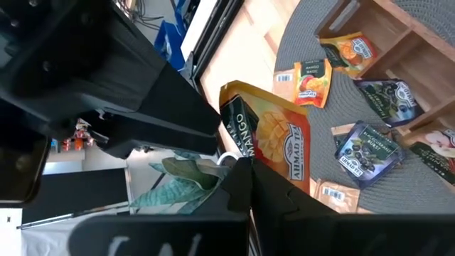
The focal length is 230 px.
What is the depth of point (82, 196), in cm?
406.3
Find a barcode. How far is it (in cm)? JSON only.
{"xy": [329, 191], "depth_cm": 34.0}
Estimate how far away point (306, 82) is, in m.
0.377
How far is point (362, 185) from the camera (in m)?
0.303
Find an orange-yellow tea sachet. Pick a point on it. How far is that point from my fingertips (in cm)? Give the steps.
Where the fingertips would meet: at (250, 170), depth ≈ 11.0 cm
Orange-yellow tea sachet: at (313, 70), depth ≈ 36.7 cm
Ahead = object depth − fingertip depth = 36.7 − 11.0 = 25.7 cm
Right of the fingertips ≈ 12.5 cm
Down from the fingertips ≈ -11.4 cm
Distance = √(ahead² + right² + down²) = √(25.7² + 12.5² + (-11.4)²) = 30.8 cm
